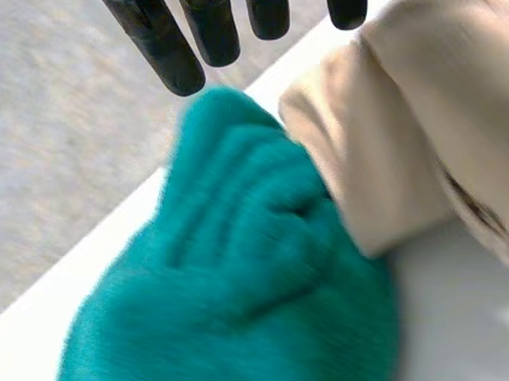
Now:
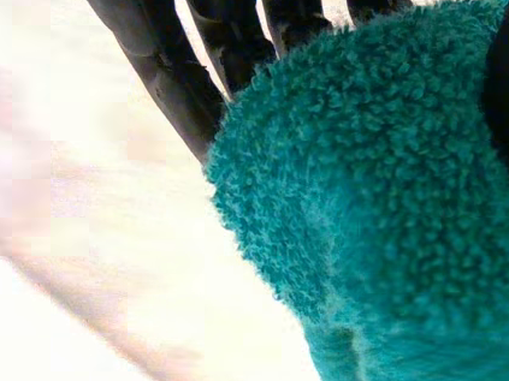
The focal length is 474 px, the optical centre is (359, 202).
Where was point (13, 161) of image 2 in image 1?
out of view
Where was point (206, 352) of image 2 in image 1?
out of view
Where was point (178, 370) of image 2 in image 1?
out of view
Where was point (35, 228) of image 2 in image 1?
out of view
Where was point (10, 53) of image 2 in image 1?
out of view
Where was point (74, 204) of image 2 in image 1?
out of view
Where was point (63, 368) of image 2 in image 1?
out of view
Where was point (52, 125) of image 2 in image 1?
out of view
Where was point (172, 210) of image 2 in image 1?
out of view
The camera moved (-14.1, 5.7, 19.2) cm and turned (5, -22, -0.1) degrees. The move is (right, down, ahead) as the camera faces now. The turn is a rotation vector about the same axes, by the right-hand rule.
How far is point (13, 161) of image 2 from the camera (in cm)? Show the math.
Same point in image 1: out of view, so can't triangulate
Depth by eye: about 43.9 cm
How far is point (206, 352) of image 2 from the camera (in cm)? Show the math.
Same point in image 1: out of view, so can't triangulate
Depth by eye: about 50.2 cm
